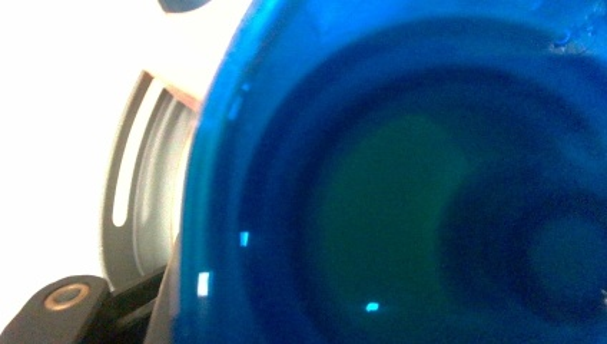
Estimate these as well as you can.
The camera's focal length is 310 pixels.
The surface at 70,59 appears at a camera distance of 23.4 cm.
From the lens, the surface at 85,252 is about 21.5 cm away.
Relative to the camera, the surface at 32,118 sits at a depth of 22.8 cm.
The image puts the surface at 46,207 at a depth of 21.9 cm.
